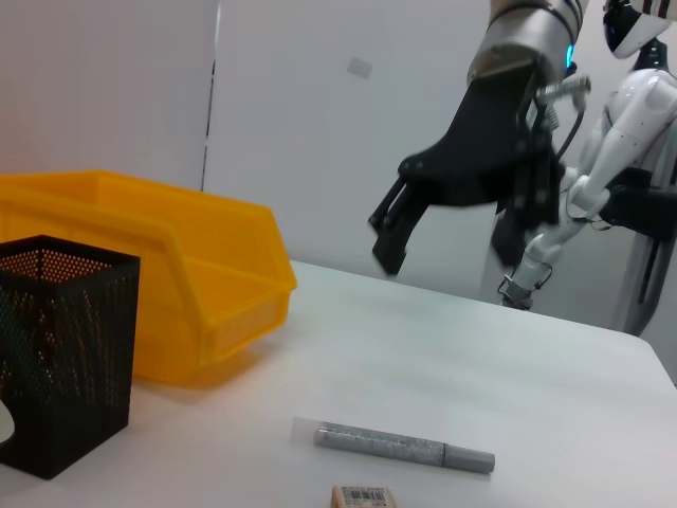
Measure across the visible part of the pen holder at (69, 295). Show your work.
Actual span ≈ 13.0 cm
Opposite edges: (69, 242), (69, 465)
Apparent span = 465 − 242 = 223 px
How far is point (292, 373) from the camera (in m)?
0.521
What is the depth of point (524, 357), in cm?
64.1
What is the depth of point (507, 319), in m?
0.757
